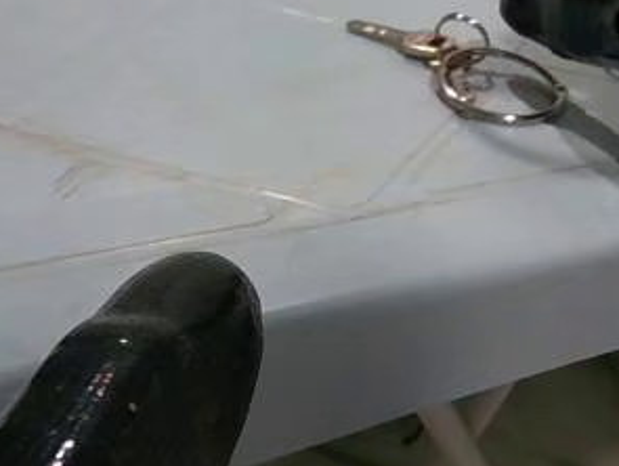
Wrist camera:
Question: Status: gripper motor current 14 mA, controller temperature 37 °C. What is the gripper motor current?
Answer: 14 mA

Question: Tell me how far it is between the point at (x=9, y=320) and the keys at (x=462, y=70). Answer in a sentence.
Answer: The distance of the point at (x=9, y=320) from the keys at (x=462, y=70) is about 16.2 centimeters.

Question: Estimate how far from the lens the point at (x=51, y=324) is. Answer in a sentence.
Answer: Looking through the camera, the point at (x=51, y=324) is about 17.5 centimeters away.

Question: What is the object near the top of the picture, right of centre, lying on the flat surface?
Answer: It is a key attached to metal rings.

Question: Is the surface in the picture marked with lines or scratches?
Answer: Yes, there are brownish lines and marks on it.

Question: How far from the camera would you say the keys at (x=462, y=70) is? Answer in a sentence.
Answer: The depth of the keys at (x=462, y=70) is 27.4 centimeters.

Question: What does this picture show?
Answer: A key on metal rings lies on a white table with a moulded edge, with black gripper fingers reaching in from the corners.

